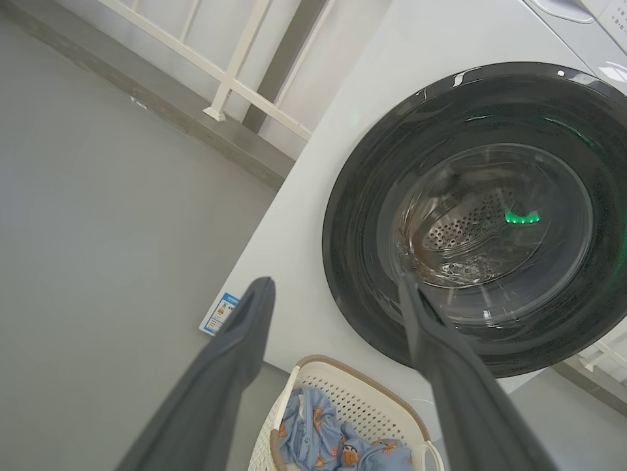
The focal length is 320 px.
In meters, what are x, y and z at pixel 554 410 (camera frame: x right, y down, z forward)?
(0.871, 0.637, 1.102)

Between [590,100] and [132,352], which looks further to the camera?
[132,352]

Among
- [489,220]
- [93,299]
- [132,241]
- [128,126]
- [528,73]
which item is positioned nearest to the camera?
[528,73]

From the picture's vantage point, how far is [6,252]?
0.557 m

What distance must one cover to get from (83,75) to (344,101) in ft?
3.636

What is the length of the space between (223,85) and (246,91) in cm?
9.3

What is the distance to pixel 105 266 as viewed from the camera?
634 millimetres

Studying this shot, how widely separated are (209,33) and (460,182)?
1.039 m

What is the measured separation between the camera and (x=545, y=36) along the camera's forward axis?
31.1 cm

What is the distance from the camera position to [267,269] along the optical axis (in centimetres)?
52.1

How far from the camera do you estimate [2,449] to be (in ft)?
1.268

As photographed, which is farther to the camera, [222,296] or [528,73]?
[222,296]

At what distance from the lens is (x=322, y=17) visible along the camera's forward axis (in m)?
0.954

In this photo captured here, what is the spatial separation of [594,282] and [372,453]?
425mm

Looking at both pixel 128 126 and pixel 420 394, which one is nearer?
pixel 420 394

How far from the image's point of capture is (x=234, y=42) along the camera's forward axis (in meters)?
1.087

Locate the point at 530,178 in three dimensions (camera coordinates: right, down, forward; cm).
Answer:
(29.0, -7.6, 41.0)

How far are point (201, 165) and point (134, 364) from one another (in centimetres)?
67.0

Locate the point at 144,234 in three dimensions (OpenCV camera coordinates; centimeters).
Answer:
(-36.6, -0.3, 74.1)

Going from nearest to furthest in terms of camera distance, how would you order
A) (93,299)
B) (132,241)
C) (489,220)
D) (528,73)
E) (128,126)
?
(528,73), (489,220), (93,299), (132,241), (128,126)

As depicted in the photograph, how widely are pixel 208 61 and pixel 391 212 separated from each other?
3.200 feet

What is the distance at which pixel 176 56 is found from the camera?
119.8 cm

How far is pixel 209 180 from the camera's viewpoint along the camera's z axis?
1017mm
